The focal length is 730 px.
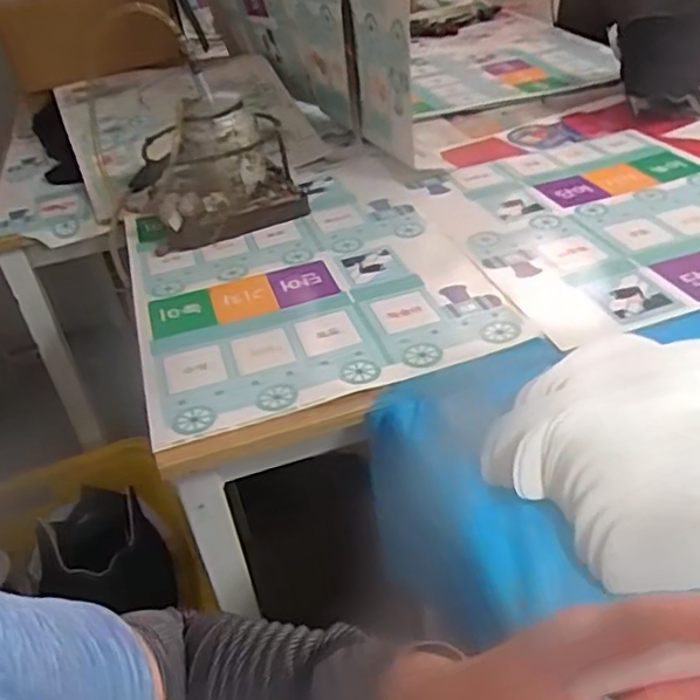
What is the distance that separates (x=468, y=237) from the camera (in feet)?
2.975

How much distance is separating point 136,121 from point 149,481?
0.585 m

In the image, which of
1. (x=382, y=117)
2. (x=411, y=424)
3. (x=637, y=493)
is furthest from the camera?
(x=382, y=117)

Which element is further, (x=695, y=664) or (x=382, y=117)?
(x=382, y=117)

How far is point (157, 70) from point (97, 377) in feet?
1.727

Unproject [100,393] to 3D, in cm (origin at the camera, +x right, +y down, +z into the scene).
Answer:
(-42.1, 7.4, 122.6)

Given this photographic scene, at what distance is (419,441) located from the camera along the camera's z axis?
63.7 cm

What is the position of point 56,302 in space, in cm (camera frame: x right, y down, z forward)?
(-45.1, -7.3, 112.0)

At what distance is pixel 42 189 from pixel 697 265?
942mm

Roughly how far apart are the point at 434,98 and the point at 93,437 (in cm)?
85.0

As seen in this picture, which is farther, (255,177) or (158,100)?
(158,100)

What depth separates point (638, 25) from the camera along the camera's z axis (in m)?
1.188

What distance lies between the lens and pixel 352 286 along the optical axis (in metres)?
0.846

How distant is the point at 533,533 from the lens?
21.77 inches

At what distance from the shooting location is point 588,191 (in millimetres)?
994

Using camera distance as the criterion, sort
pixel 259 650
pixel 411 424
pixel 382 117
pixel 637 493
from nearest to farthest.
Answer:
pixel 259 650, pixel 637 493, pixel 411 424, pixel 382 117

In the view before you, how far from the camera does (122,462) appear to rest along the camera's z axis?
3.960 ft

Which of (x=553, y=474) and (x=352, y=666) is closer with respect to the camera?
(x=352, y=666)

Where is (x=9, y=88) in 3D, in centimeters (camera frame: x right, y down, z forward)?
(-57.7, -44.4, 123.6)

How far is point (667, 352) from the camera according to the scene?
64.8cm

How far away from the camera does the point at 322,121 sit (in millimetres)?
1259

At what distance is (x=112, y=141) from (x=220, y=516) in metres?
0.699

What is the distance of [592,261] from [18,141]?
98.8cm
